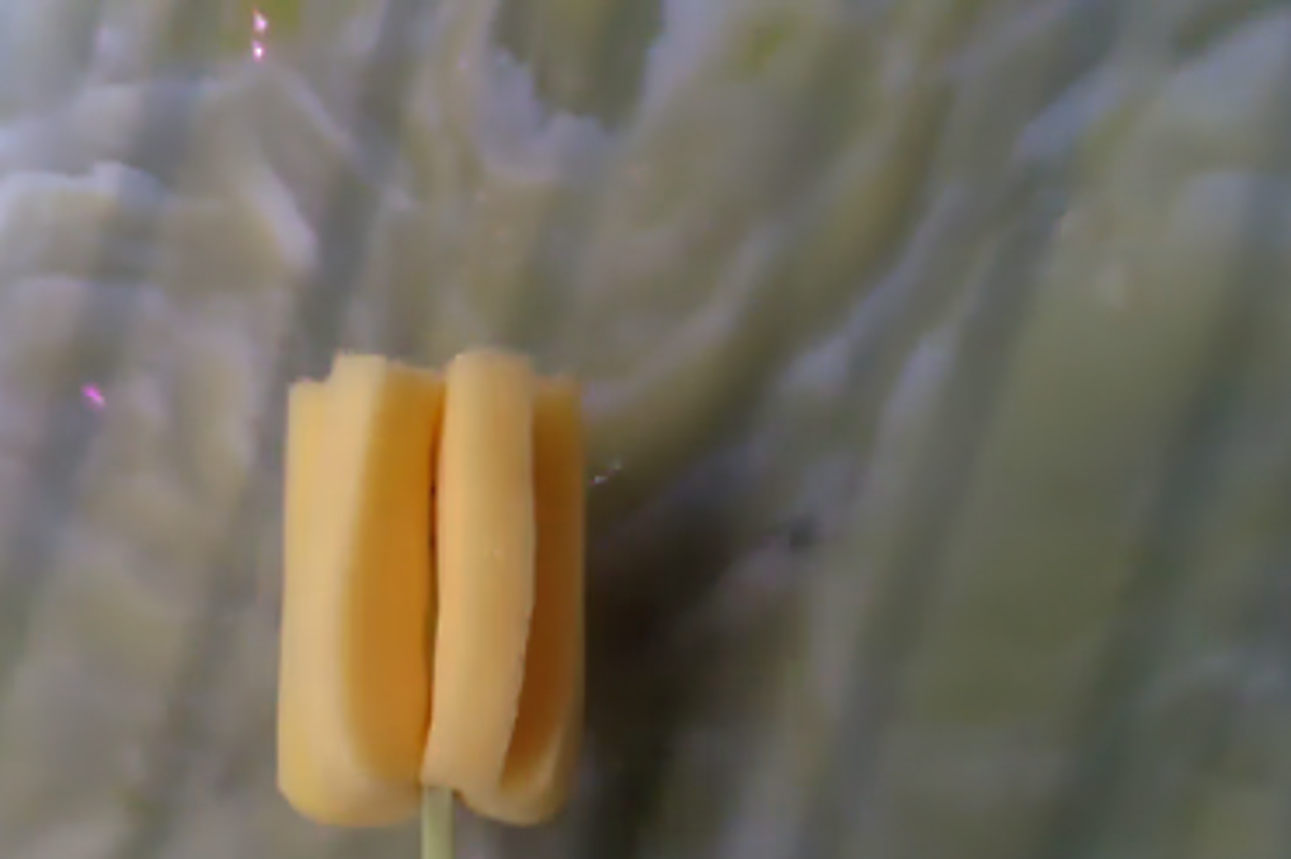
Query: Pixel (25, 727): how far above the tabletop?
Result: 0 millimeters
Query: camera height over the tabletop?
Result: 289 millimeters
